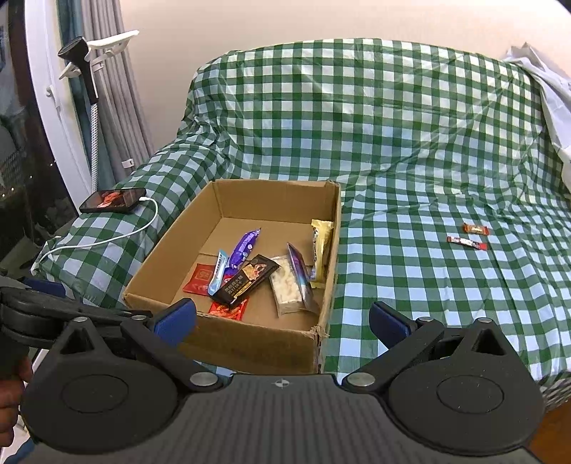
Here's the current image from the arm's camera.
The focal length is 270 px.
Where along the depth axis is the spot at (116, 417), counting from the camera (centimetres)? 3.7 centimetres
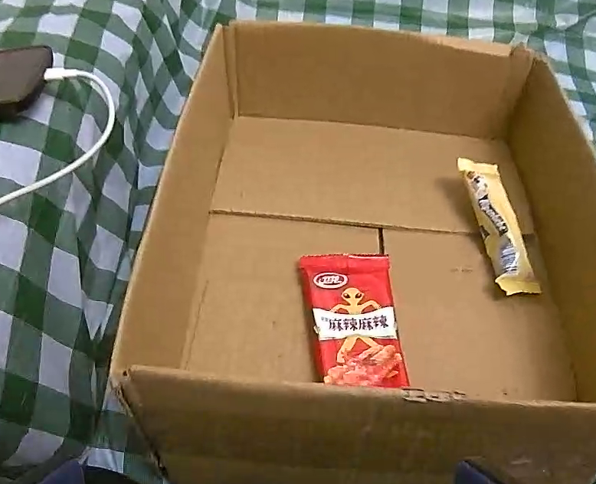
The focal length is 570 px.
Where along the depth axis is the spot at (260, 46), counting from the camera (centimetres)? 47.7 centimetres
